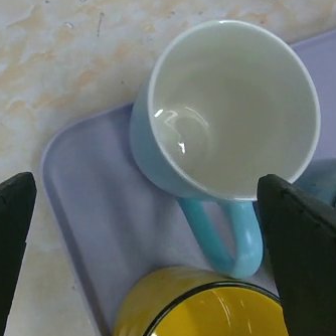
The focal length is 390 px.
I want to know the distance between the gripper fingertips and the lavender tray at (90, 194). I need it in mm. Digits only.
113
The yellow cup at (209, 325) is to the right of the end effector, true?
Yep.
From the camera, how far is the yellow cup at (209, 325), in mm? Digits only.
242
